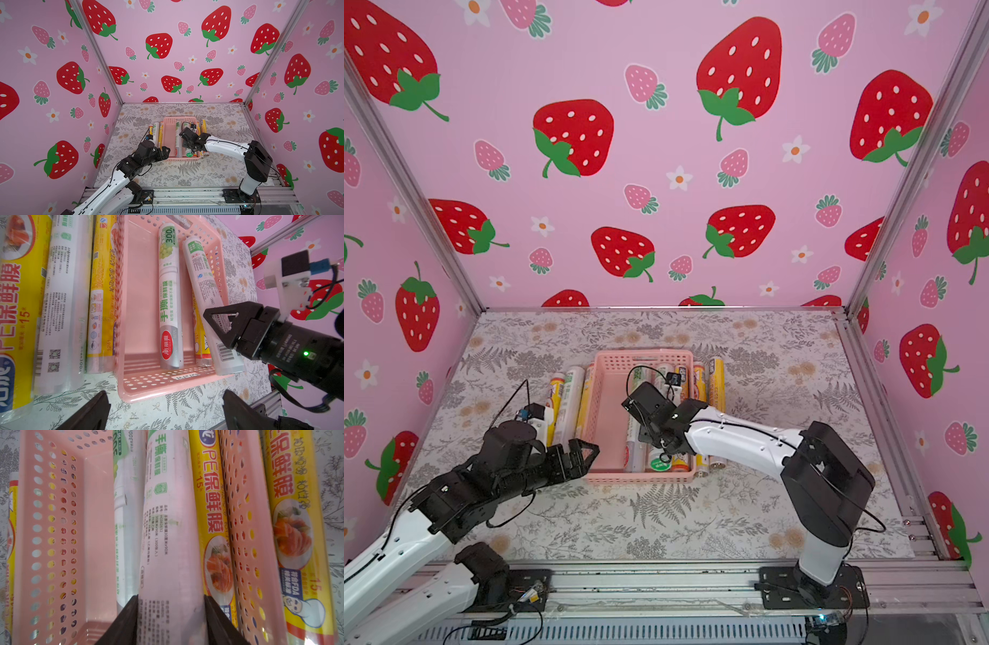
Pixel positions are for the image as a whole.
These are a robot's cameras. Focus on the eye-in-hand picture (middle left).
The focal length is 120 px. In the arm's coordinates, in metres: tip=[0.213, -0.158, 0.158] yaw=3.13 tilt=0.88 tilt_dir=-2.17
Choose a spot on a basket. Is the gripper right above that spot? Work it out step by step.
Basket: at (167, 388)
Where the gripper would land: (122, 372)
Error right in the image ≈ 0.044 m
Error up in the image ≈ -0.014 m
Image right, in the arm's axes = (cos(yaw), sin(yaw)) = (cos(3.13), sin(3.13)) = (-1.000, 0.012)
Image up, in the arm's axes = (-sin(yaw), cos(yaw)) = (-0.012, -1.000)
Move = error right * image right + error up * image up = 0.044 * (-1.000, 0.012) + (-0.014) * (-0.012, -1.000) = (-0.044, 0.015) m
Target = tip + move = (0.213, -0.158) + (-0.044, 0.015) = (0.169, -0.143) m
Length of the move = sqrt((-0.044)^2 + 0.015^2) = 0.046 m
Lined up (within 0.02 m)? 0.046 >= 0.02, so no
